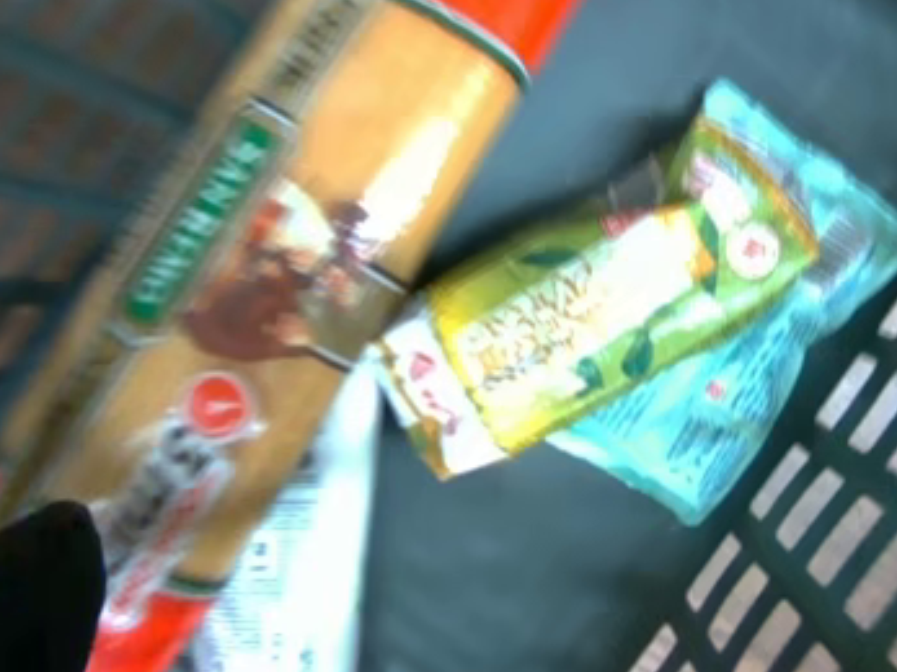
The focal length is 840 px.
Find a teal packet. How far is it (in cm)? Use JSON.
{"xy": [675, 435], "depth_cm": 27.0}
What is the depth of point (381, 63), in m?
0.252
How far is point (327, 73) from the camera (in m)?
0.250
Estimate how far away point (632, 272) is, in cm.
24.2
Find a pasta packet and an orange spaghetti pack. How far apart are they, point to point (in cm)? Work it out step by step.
Pasta packet: pixel (624, 285), depth ~ 24.2 cm
Orange spaghetti pack: pixel (241, 301), depth ~ 24.0 cm
Difference across the image ~ 11.0 cm
Depth difference = 24.2 - 24.0 = 0.2 cm
Straight-line distance = sqrt(difference across the image**2 + depth difference**2) = sqrt(11.0**2 + 0.2**2) = 11.0 cm
